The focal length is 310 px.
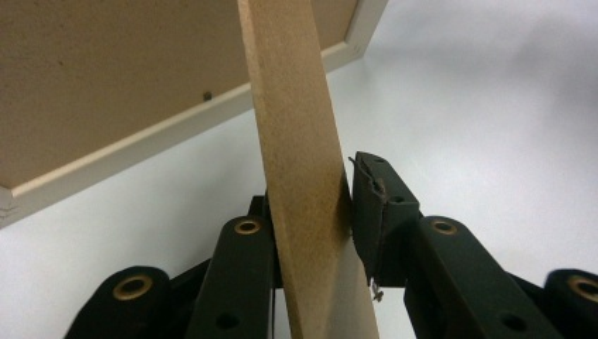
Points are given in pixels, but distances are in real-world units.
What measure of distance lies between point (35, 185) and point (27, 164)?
0.017 meters

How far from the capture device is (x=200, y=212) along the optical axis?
0.173 m

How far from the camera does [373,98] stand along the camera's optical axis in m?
0.217

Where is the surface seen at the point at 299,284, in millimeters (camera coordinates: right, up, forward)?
(0, -25, 68)

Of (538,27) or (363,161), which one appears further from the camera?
(538,27)

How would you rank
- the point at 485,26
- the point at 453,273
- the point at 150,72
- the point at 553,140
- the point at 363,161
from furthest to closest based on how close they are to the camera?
the point at 485,26
the point at 553,140
the point at 150,72
the point at 363,161
the point at 453,273

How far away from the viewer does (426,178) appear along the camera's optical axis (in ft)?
0.618

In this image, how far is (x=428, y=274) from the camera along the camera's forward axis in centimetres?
6.2

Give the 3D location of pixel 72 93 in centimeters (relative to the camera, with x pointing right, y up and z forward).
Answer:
(-9.7, 3.2, 13.0)

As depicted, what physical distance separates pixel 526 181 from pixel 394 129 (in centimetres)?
8.8

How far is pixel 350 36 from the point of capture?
0.207 meters

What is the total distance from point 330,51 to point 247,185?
0.109 m

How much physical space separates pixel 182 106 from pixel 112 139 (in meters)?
0.041

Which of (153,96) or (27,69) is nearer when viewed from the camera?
(27,69)

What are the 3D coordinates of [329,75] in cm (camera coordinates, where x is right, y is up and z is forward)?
(2.2, 6.9, 22.5)

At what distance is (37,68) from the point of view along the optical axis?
0.375 ft

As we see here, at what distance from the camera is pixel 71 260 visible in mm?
158

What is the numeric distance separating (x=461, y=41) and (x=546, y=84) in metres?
0.070

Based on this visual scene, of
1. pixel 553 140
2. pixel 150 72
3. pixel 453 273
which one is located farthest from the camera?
pixel 553 140

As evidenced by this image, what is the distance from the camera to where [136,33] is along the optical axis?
0.406 ft

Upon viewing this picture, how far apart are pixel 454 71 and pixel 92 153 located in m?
0.250

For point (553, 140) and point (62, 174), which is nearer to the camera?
point (62, 174)

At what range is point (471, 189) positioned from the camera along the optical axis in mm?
186
